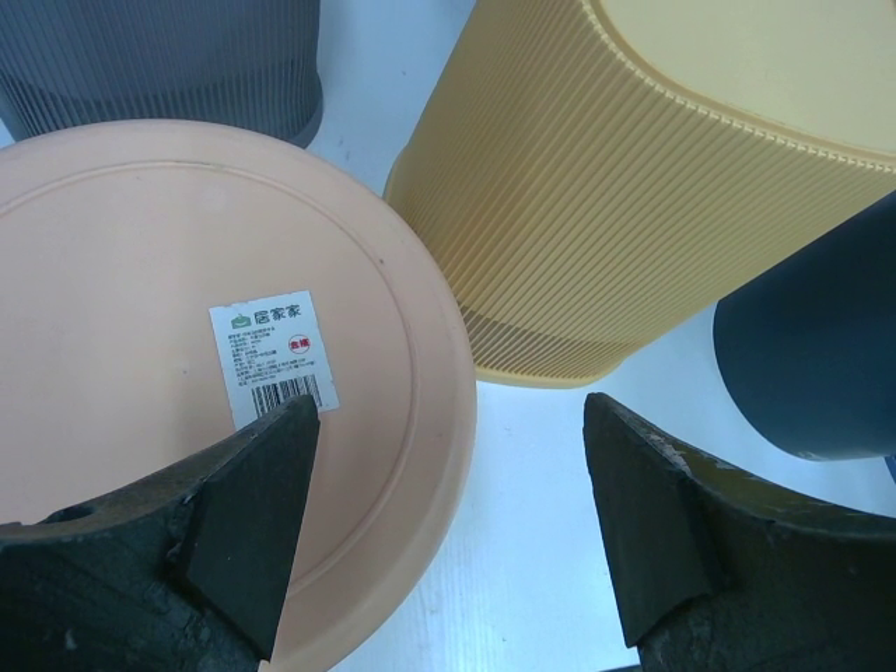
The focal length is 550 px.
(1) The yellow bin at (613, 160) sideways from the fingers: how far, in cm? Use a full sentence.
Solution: The side-to-side move that centers the gripper on the yellow bin at (613, 160) is 7.0 centimeters to the right.
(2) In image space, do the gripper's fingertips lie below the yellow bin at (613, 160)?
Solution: Yes.
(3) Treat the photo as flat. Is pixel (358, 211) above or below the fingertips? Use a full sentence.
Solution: Pixel (358, 211) appears above the fingertips in the photo.
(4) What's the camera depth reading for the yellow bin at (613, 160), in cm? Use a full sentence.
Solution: The yellow bin at (613, 160) lies at roughly 23.2 centimeters from the camera.
